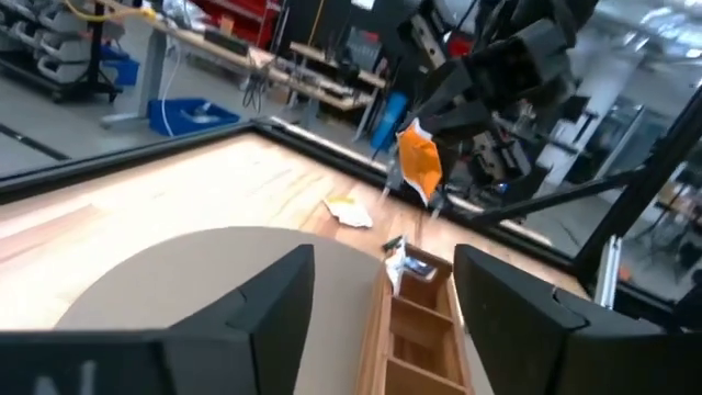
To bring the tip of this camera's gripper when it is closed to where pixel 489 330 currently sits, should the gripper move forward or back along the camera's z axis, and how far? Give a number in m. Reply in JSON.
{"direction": "back", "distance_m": 0.026}

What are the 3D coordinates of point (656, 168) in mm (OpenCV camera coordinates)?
(526, -56, 611)

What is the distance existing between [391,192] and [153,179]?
1.410 ft

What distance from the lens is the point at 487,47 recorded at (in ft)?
1.015

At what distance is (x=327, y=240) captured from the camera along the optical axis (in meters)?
0.469

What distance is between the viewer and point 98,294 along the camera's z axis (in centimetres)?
26.7

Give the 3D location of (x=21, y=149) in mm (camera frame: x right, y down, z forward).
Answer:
(-1672, -256, 1768)

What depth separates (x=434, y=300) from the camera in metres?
0.396

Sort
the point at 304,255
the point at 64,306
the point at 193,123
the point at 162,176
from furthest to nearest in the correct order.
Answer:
the point at 193,123 → the point at 162,176 → the point at 64,306 → the point at 304,255

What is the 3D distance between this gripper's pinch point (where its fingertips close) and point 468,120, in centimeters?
23.1

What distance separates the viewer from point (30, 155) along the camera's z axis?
176.0 cm

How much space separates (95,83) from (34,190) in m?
2.793

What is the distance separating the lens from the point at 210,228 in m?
0.393

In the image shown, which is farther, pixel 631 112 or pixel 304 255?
pixel 631 112

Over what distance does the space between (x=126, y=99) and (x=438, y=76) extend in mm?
3220

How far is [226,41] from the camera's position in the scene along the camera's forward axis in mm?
2047

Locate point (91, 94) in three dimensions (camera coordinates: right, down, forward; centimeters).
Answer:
(-195.3, -78.7, 261.5)

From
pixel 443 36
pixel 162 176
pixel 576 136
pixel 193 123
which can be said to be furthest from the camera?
pixel 576 136

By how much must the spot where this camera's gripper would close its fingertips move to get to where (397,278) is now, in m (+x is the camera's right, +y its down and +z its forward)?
(0.031, 0.055, 0.229)

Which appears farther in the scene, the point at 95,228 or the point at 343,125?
the point at 343,125

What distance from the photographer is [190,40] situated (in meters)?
1.984

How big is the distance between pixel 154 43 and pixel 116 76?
56.2 cm

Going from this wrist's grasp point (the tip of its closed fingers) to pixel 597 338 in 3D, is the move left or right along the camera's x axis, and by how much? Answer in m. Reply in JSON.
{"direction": "right", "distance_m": 0.027}

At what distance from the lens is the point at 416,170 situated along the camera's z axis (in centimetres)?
26.4

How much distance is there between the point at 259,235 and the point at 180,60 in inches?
167.35

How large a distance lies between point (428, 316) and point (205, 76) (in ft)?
13.988
